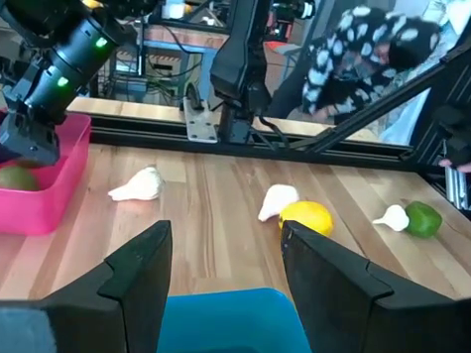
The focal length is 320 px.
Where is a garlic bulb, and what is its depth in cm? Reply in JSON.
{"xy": [143, 187], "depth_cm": 41.0}
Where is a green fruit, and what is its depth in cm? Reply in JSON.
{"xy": [424, 218], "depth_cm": 42.9}
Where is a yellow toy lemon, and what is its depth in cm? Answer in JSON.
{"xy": [308, 212], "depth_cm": 38.9}
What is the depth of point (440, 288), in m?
0.373
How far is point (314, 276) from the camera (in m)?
0.082
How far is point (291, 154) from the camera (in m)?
0.568
